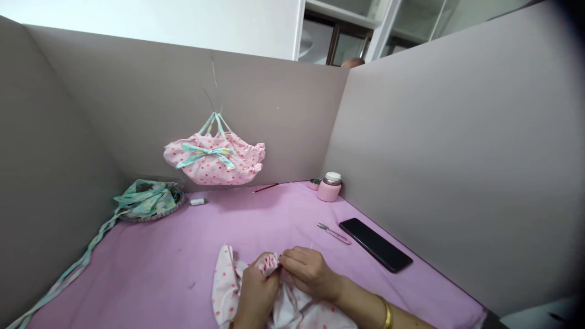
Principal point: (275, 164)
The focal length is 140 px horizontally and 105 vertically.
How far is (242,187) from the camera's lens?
2.194ft

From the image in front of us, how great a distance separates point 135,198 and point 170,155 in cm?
23.1

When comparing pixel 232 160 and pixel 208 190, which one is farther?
pixel 208 190

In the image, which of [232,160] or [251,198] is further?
[251,198]

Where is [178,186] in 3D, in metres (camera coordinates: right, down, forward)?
(-0.374, 0.113, 0.548)

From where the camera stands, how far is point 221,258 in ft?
1.043

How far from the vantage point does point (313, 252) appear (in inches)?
10.29

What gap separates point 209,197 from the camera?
0.581 metres

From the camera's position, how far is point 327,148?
25.21 inches

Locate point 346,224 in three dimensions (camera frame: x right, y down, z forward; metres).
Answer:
(0.230, 0.255, 0.459)

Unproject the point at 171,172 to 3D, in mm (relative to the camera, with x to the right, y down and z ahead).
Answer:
(-395, 37, 542)

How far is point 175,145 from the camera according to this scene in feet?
1.314

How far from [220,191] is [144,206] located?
24.9cm

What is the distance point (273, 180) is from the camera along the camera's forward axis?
0.677 metres

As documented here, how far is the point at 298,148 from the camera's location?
2.048 feet

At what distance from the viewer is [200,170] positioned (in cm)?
40.7

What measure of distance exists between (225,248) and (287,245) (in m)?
0.160

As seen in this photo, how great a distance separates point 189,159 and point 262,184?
0.381 meters

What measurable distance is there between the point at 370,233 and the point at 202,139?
61.0 centimetres

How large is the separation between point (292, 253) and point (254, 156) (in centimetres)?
35.8
